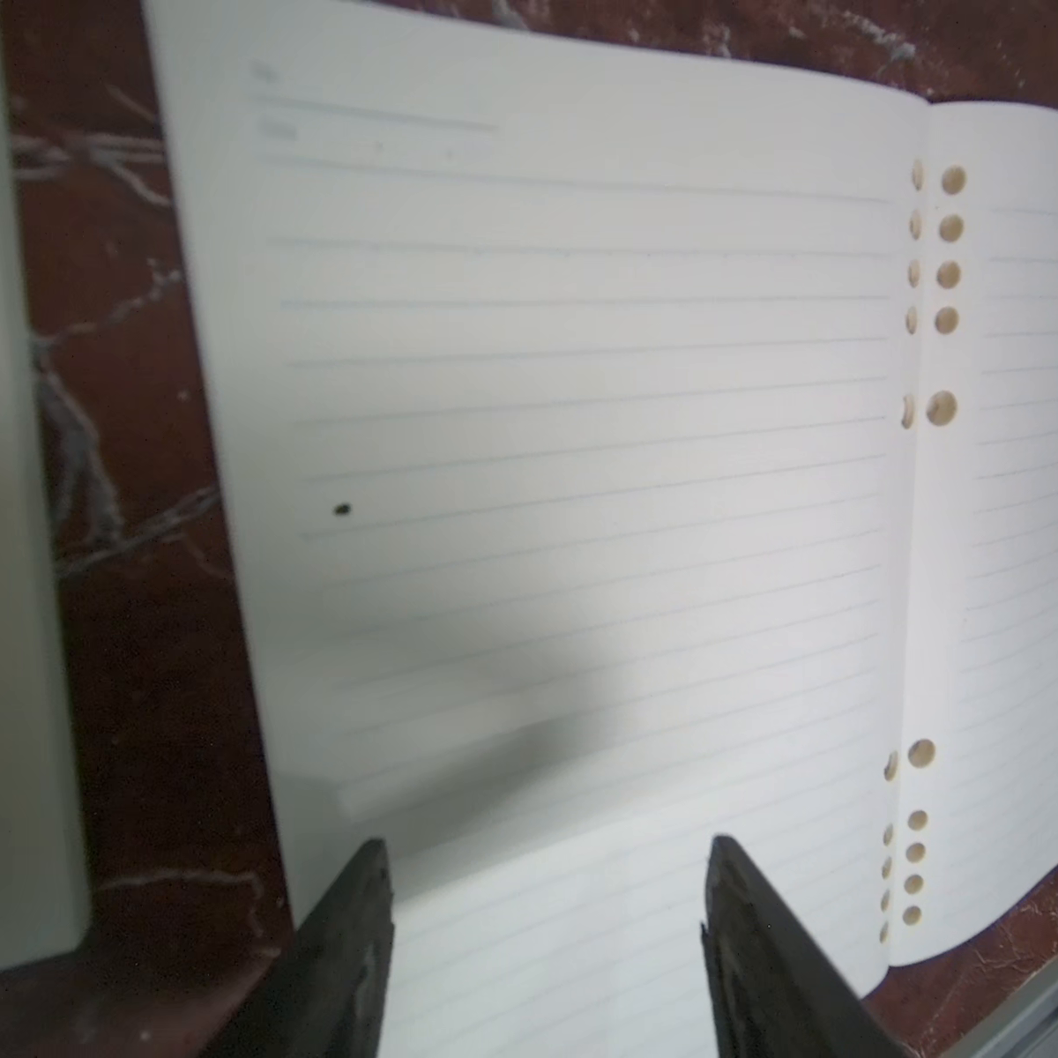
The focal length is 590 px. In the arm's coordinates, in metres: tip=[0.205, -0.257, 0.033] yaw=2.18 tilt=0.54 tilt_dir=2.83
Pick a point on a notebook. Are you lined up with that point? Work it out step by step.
Notebook: pixel (710, 372)
Going straight down, the gripper lands at: (497, 789)
Error right in the picture ≈ 0.046 m
Error up in the picture ≈ 0.075 m
Picture right, in the arm's axes = (cos(yaw), sin(yaw)) = (cos(2.18), sin(2.18)) = (-0.572, 0.820)
Picture up, in the arm's axes = (-sin(yaw), cos(yaw)) = (-0.820, -0.572)
Move = error right × picture right + error up × picture up = 0.046 × (-0.572, 0.820) + 0.075 × (-0.820, -0.572) = (-0.088, -0.005) m
Target = tip + move = (0.205, -0.257) + (-0.088, -0.005) = (0.117, -0.262) m
Distance to move = √((-0.088)² + (-0.005)²) = 0.088 m
Lined up (within 0.02 m)? 0.088 ≥ 0.02, so no
